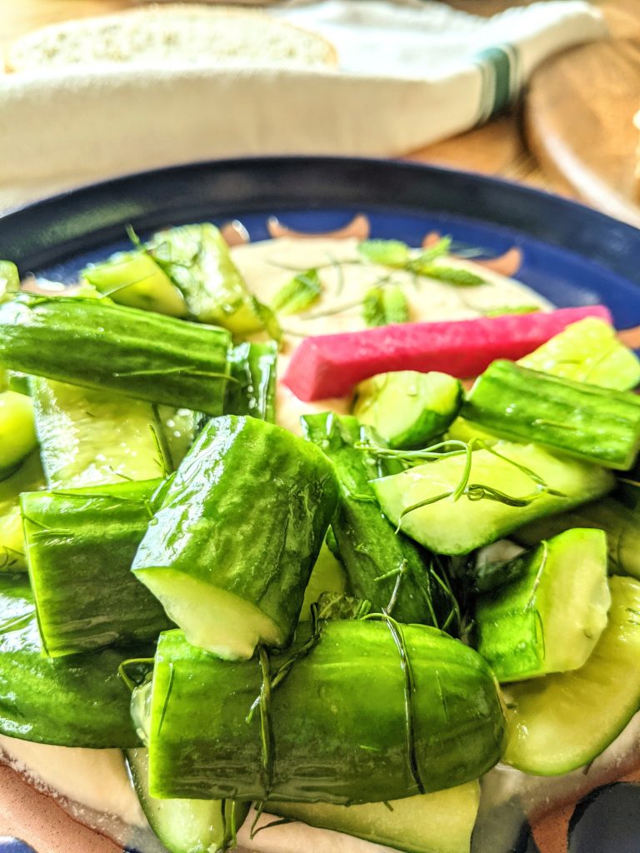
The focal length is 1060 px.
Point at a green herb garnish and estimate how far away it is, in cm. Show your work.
Pixel: (298, 293)
Edges: (274, 311), (319, 277)
Size in pixels = √((319 - 274)² + (311 - 277)²) = 56 px
Real size ≈ 1.4 cm
Depth = focal length · real size / size in pixels = 1060 · 1.4 / 56 = 26.5 cm
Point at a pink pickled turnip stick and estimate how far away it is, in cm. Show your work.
Pixel: (422, 349)
Edges: (286, 371), (608, 316)
Size in pixels = √((608 - 286)² + (371 - 316)²) = 327 px
Real size ≈ 7.5 cm
Depth = focal length · real size / size in pixels = 1060 · 7.5 / 327 = 24.3 cm
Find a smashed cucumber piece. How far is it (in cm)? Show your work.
Pixel: (323, 715)
Edges: (149, 725), (500, 705)
Size in pixels = √((500 - 149)² + (725 - 705)²) = 352 px
Real size ≈ 5.1 cm
Depth = focal length · real size / size in pixels = 1060 · 5.1 / 352 = 15.4 cm
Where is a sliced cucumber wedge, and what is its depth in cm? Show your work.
Pixel: (485, 495)
Edges: (384, 511), (611, 474)
Size in pixels = √((611 - 384)² + (511 - 474)²) = 230 px
Real size ≈ 3.9 cm
Depth = focal length · real size / size in pixels = 1060 · 3.9 / 230 = 18.0 cm
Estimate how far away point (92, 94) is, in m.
0.311
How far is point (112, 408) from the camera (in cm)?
20.7
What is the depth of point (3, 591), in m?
0.178
